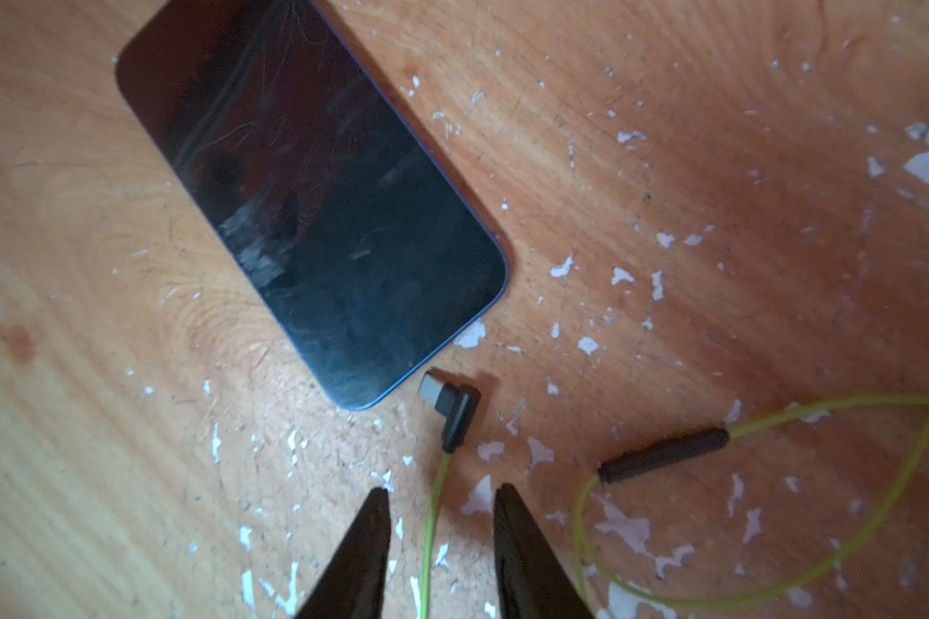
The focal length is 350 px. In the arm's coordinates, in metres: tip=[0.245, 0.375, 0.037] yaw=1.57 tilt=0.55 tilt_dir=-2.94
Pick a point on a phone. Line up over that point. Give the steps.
Phone: at (365, 251)
Spot straight below the gripper: (454, 477)
Error right in the image ≈ -0.030 m
Error up in the image ≈ 0.068 m
Image right, in the arm's axes = (cos(yaw), sin(yaw)) = (cos(1.57), sin(1.57)) = (0.001, 1.000)
Image up, in the arm's axes = (-sin(yaw), cos(yaw)) = (-1.000, 0.001)
Move = error right * image right + error up * image up = -0.030 * (0.001, 1.000) + 0.068 * (-1.000, 0.001) = (-0.068, -0.030) m
Target = tip + move = (0.245, 0.375) + (-0.068, -0.030) = (0.177, 0.345) m
Length of the move = sqrt((-0.068)^2 + (-0.030)^2) = 0.074 m
Lined up before the move (within 0.02 m)? 0.074 >= 0.02, so no
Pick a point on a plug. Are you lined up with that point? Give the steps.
Plug: at (456, 400)
Spot straight below the gripper: (454, 477)
Error right in the image ≈ 0.001 m
Error up in the image ≈ 0.023 m
Image right, in the arm's axes = (cos(yaw), sin(yaw)) = (cos(1.57), sin(1.57)) = (0.001, 1.000)
Image up, in the arm's axes = (-sin(yaw), cos(yaw)) = (-1.000, 0.001)
Move = error right * image right + error up * image up = 0.001 * (0.001, 1.000) + 0.023 * (-1.000, 0.001) = (-0.023, 0.001) m
Target = tip + move = (0.245, 0.375) + (-0.023, 0.001) = (0.222, 0.376) m
Length of the move = sqrt((-0.023)^2 + 0.001^2) = 0.023 m
Lined up (within 0.02 m)? 0.023 >= 0.02, so no
